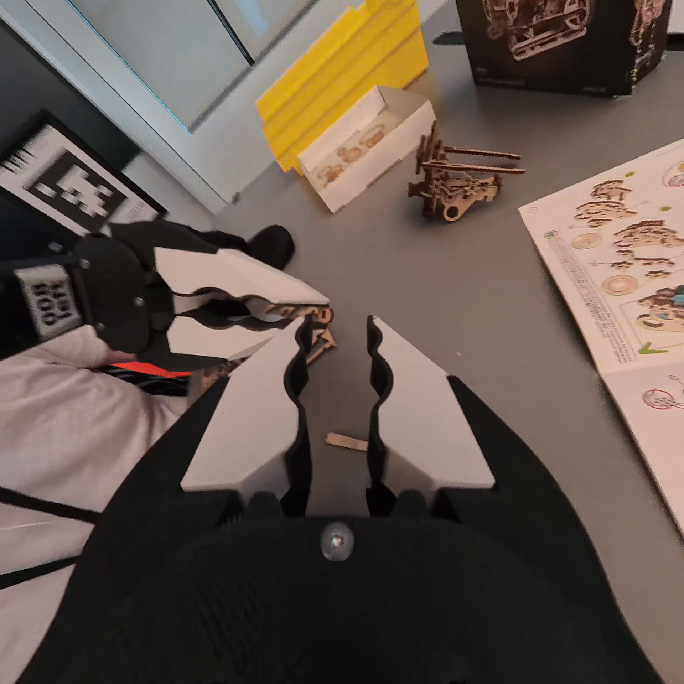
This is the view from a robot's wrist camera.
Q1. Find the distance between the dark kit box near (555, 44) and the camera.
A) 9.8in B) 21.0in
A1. A)

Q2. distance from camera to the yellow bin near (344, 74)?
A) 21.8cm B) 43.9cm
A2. B)

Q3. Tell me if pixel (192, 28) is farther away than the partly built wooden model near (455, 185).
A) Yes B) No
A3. A)

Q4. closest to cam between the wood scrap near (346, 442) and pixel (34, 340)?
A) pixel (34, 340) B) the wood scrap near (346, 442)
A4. A)

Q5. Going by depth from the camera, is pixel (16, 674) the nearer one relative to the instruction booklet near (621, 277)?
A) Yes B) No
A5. B)

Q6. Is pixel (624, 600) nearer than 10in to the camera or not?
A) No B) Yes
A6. B)

